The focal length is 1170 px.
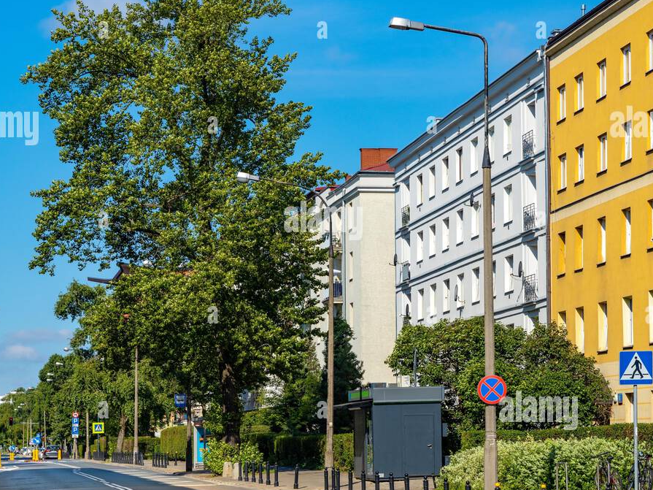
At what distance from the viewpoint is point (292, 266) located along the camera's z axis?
44960 mm

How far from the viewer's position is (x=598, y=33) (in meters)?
45.7

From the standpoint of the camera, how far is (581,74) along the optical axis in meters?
47.1

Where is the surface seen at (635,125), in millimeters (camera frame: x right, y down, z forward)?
(11281, -4337, 42633)

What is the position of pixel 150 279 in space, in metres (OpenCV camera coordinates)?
(-6.45, 1.26, 42.79)

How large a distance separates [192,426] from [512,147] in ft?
77.7

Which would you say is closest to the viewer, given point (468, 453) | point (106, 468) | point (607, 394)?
point (468, 453)

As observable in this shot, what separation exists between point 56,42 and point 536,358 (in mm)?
22169

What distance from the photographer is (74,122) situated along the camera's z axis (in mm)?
44139

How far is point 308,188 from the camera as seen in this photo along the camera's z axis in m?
42.7

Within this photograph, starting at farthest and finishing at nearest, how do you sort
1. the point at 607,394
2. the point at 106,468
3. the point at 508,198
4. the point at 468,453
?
the point at 106,468
the point at 508,198
the point at 607,394
the point at 468,453

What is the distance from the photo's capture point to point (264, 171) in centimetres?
4552

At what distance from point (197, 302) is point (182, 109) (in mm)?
7650

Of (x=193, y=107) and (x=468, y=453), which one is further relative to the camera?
(x=193, y=107)

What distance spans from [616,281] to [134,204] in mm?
18253

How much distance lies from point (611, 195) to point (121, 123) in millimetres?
19016

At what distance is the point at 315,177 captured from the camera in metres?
45.4

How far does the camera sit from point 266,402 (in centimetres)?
6604

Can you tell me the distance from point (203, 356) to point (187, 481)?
5067mm

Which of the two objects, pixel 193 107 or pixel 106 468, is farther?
pixel 106 468

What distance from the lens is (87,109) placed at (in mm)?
44301

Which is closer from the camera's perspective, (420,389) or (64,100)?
(420,389)

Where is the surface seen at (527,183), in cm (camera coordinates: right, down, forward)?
(894, -272, 5189)
